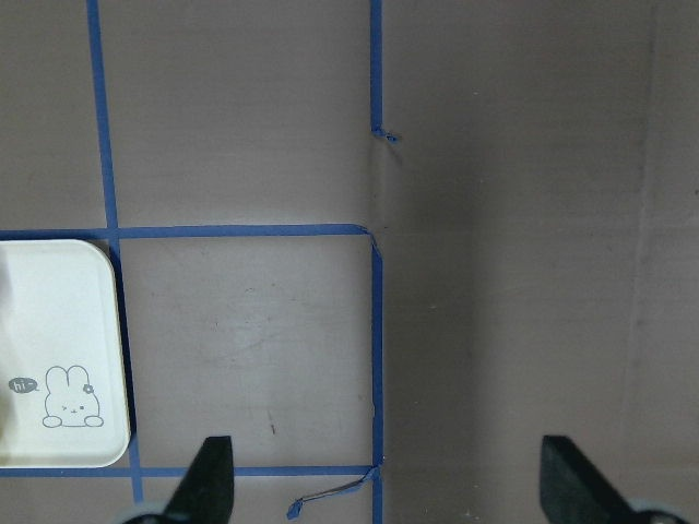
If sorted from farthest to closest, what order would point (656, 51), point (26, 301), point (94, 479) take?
1. point (94, 479)
2. point (26, 301)
3. point (656, 51)

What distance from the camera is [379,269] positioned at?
46.5 cm

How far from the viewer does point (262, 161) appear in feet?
1.471

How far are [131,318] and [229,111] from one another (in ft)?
0.694

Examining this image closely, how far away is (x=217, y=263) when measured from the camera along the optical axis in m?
0.465

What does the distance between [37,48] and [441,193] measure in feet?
1.218

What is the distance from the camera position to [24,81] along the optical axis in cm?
43.7

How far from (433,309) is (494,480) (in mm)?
187

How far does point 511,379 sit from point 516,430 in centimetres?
5.3

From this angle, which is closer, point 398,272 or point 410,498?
point 398,272

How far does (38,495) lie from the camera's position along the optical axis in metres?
0.508

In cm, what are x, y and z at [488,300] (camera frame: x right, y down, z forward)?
(12.7, 3.4, 47.0)

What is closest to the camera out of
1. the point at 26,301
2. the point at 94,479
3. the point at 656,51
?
the point at 656,51

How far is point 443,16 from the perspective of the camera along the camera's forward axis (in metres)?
0.426

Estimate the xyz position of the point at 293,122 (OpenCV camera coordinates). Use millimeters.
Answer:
(-51, -124, 442)

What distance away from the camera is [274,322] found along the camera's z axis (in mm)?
475

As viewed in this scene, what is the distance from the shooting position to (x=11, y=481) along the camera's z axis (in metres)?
0.506

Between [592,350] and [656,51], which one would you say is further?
[592,350]

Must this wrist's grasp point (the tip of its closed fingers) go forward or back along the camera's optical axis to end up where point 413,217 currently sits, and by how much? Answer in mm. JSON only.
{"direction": "forward", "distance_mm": 296}

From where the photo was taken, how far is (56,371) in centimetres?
48.3

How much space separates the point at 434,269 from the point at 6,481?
47.7 centimetres

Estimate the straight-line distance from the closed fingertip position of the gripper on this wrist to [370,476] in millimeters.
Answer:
373

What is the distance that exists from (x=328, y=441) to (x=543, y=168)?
0.325 m

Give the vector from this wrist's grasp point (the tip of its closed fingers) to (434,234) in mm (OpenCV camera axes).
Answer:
(62, -85, 299)

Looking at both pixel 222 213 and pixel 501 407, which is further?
pixel 501 407

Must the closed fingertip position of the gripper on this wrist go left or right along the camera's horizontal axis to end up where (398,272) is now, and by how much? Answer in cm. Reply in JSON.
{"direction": "right", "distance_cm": 3.0}

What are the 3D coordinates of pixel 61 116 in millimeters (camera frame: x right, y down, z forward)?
(-254, -130, 442)
